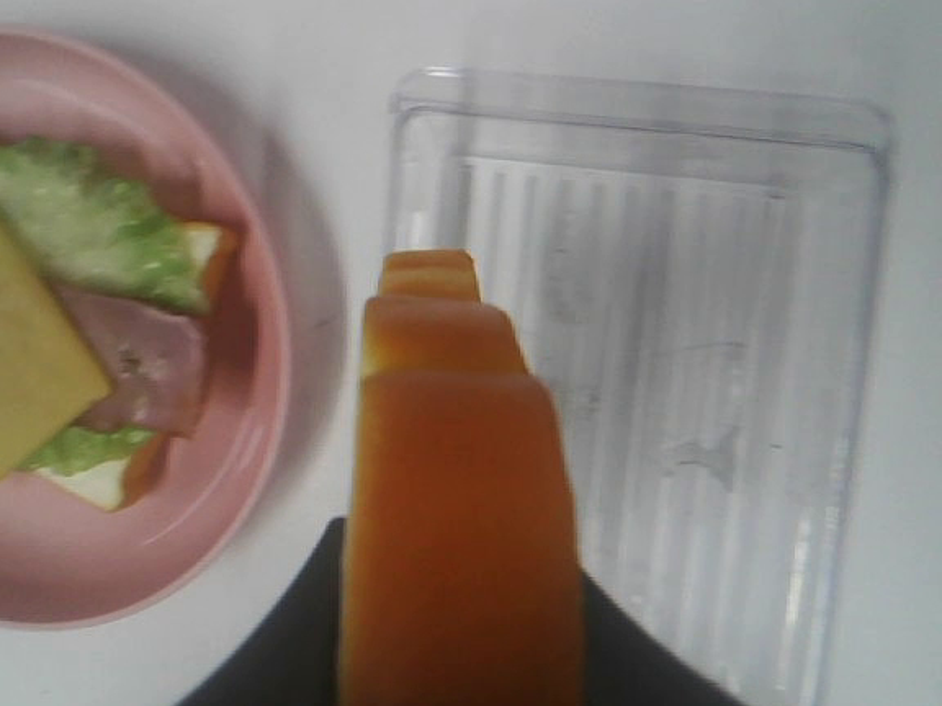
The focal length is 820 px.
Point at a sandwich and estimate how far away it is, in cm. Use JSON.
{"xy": [130, 275], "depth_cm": 27.1}
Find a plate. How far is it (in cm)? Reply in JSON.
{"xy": [35, 556], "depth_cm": 30.8}
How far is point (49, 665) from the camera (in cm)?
31.7
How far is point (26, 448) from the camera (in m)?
0.275
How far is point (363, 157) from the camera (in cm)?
28.1
